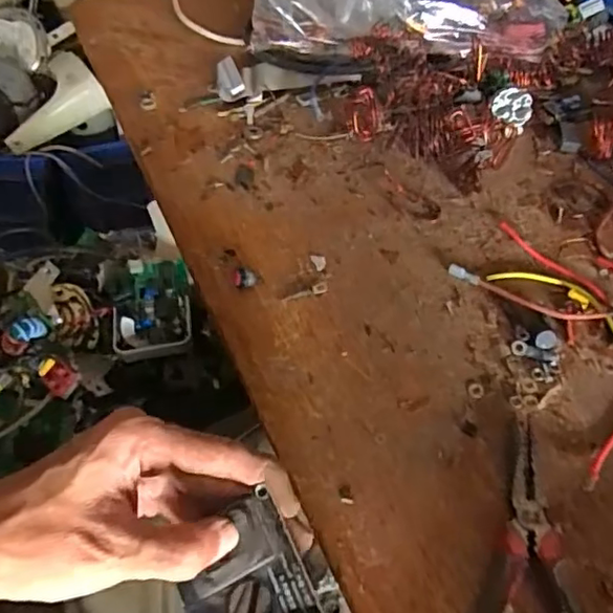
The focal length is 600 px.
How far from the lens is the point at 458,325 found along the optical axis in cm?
41.0

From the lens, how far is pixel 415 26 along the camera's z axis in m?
0.522

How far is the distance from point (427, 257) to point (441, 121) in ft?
0.450

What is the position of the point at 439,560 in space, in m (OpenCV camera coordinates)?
(0.068, 0.127, 0.323)

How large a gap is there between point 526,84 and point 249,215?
0.899ft

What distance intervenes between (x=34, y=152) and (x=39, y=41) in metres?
0.239

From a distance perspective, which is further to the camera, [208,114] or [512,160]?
[208,114]

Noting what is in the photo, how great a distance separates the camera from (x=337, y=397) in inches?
15.20

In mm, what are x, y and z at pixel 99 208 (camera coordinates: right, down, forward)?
(-420, -204, 1211)

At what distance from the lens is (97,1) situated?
2.419 feet

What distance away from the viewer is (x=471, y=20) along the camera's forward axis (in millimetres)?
519

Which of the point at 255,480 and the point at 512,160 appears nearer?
the point at 255,480

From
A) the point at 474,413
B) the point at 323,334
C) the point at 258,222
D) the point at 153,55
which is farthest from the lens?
the point at 153,55

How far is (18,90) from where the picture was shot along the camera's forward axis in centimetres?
113.9

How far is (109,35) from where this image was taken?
0.683 m

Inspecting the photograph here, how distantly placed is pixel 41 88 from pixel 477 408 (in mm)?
1111

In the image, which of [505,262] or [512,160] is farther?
[512,160]

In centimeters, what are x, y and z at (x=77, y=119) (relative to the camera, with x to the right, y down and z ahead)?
(-43.2, -35.4, 110.3)

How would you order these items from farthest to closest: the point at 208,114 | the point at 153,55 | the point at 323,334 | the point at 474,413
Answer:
the point at 153,55
the point at 208,114
the point at 323,334
the point at 474,413

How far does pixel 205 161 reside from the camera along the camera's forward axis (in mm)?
529

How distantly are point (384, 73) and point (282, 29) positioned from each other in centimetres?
11.4

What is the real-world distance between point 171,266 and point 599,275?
0.538 m

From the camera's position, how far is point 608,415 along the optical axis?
0.366 metres
